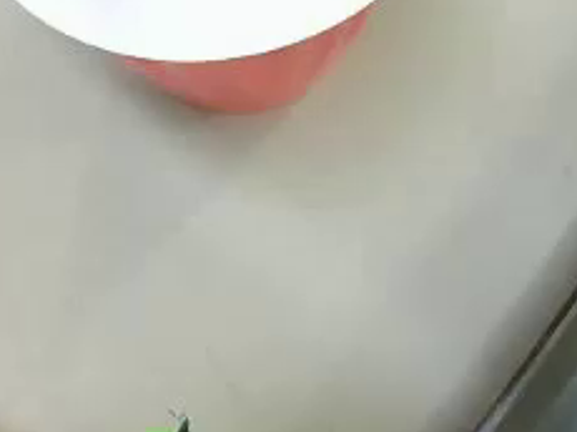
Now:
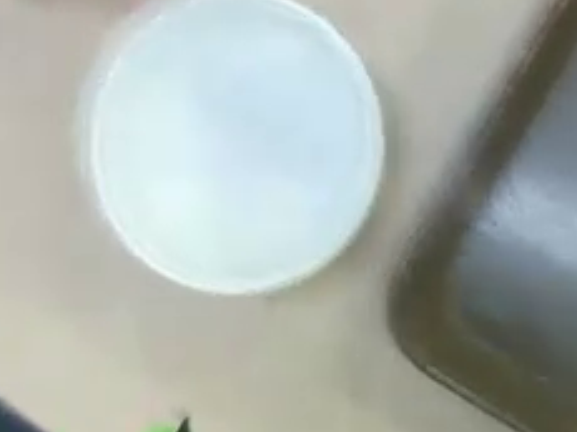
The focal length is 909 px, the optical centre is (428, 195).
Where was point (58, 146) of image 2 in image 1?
out of view
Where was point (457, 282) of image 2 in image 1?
out of view
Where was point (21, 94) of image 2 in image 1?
out of view
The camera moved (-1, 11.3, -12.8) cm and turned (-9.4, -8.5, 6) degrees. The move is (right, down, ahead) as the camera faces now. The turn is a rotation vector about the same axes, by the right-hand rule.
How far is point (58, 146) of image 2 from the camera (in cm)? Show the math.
Same point in image 1: out of view, so can't triangulate
Depth ≈ 38.5 cm
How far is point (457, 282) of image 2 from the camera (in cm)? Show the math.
Same point in image 1: out of view, so can't triangulate
Depth ≈ 37.3 cm
